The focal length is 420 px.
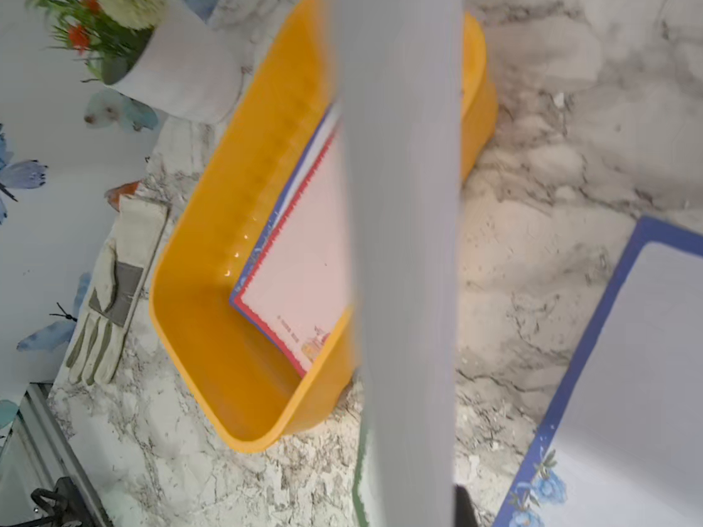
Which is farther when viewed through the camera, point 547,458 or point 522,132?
point 522,132

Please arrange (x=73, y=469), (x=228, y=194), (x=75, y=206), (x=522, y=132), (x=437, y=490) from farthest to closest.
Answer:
(x=75, y=206)
(x=73, y=469)
(x=228, y=194)
(x=522, y=132)
(x=437, y=490)

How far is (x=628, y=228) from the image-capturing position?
0.845 ft

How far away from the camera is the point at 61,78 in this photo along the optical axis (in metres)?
0.677

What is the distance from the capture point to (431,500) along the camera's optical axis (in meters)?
0.086

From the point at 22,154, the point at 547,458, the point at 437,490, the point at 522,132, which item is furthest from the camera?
the point at 22,154

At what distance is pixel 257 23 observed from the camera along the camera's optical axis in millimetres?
612

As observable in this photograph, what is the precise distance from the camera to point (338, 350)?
31.1cm

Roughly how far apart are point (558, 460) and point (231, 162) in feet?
1.264

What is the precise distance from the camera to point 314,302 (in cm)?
40.6

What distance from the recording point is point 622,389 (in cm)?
23.8

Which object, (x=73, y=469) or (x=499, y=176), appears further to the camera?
(x=73, y=469)

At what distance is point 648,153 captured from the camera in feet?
0.854

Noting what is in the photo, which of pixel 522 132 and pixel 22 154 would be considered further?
pixel 22 154

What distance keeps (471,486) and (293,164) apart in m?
0.341

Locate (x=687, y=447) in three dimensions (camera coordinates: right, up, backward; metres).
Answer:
(0.193, -0.099, -0.210)

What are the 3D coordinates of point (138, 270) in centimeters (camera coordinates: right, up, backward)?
(-28.0, -1.0, -63.6)

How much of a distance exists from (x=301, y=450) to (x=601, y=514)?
253 mm

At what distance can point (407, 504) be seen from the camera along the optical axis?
87 millimetres

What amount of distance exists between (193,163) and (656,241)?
1.844 feet

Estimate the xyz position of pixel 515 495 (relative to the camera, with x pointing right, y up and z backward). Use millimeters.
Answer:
(111, -146, -265)

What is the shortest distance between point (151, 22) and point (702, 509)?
597 millimetres

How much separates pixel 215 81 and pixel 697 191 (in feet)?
1.722
